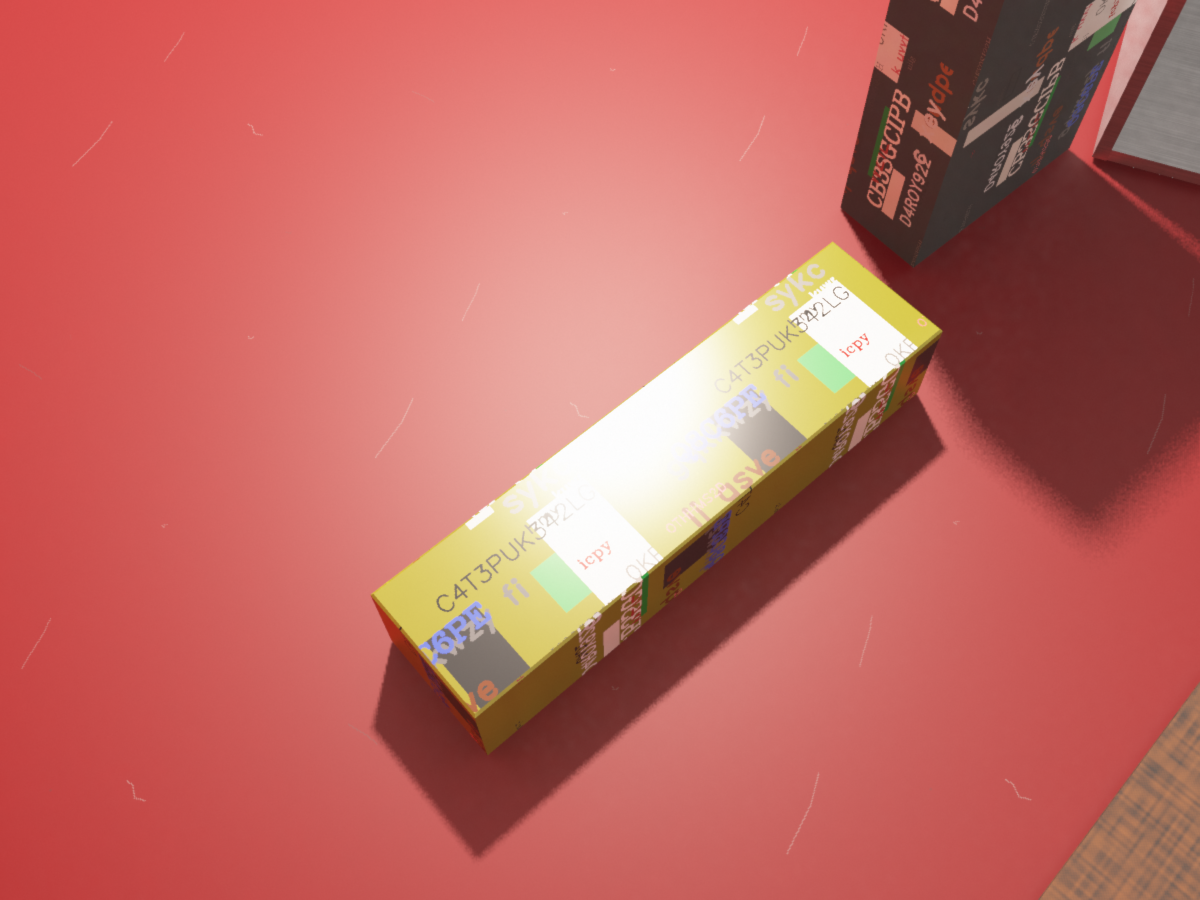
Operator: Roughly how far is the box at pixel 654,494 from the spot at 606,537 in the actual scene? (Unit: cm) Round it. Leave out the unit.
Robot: 2
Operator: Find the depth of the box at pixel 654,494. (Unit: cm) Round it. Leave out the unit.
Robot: 37
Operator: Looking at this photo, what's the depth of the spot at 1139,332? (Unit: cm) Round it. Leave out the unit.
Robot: 44
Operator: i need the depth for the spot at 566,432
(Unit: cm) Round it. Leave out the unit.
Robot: 42
